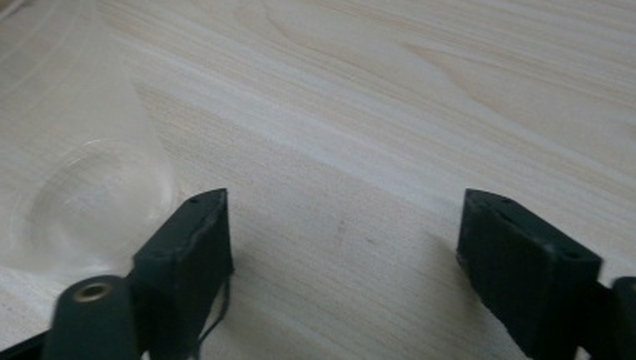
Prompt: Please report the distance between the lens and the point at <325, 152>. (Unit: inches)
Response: about 5.0 in

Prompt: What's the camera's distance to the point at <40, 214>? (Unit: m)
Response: about 0.114 m

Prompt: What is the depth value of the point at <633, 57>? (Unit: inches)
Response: about 6.0 in

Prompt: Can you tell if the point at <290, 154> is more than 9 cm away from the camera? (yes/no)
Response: yes

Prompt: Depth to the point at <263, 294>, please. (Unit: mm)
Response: about 102 mm

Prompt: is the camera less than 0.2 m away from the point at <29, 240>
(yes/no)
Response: yes

